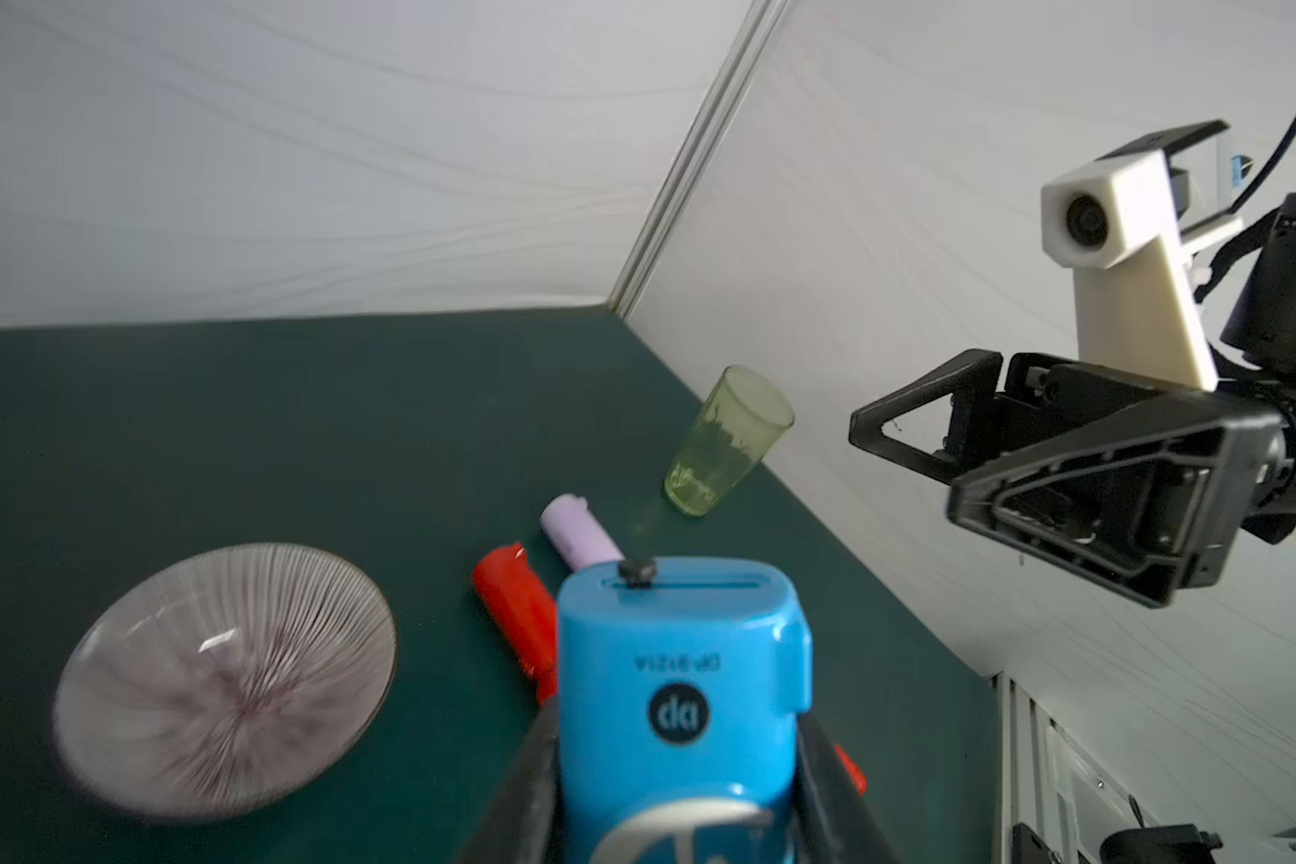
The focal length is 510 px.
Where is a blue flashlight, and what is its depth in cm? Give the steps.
Position in the image: (677, 656)
Opposite edges: (559, 734), (797, 734)
Size in the image = 797 − 559 = 238 px
Real size ≈ 3.4 cm
Distance from the camera = focal length × real size ÷ size in the image = 510 × 3.4 ÷ 238 = 7.3 cm
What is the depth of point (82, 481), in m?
0.279
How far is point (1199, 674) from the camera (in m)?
0.550
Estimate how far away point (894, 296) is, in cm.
62.4
